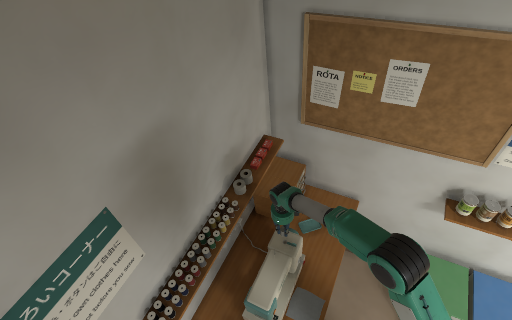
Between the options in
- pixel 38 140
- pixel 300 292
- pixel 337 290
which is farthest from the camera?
pixel 337 290

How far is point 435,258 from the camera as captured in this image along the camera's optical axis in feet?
6.256

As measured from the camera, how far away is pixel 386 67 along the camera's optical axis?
4.045 feet

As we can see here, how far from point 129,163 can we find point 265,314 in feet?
2.888

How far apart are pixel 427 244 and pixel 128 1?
2133 millimetres

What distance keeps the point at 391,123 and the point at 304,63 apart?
1.667 ft

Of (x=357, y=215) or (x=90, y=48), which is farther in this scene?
(x=357, y=215)

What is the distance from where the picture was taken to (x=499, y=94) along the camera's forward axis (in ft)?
3.660

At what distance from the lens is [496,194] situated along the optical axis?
4.752 feet

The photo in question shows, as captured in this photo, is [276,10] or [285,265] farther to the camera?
[285,265]

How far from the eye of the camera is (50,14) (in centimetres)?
55.1

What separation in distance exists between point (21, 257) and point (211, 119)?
0.732m

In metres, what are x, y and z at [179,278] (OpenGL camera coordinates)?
(-0.308, -0.477, -1.181)

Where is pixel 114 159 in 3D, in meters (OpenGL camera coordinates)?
(-0.378, 0.001, -0.782)

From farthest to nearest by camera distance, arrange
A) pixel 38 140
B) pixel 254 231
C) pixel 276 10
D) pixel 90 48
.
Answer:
pixel 254 231, pixel 276 10, pixel 90 48, pixel 38 140

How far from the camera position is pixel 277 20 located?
1.317m

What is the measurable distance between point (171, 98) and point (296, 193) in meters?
0.539

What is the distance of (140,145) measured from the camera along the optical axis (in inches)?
33.65

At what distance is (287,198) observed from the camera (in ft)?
3.501

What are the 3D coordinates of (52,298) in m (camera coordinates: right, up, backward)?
(-0.503, -0.342, -0.725)

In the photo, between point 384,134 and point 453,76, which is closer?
point 453,76

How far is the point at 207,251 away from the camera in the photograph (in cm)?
122.6

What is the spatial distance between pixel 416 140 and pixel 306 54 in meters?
0.673
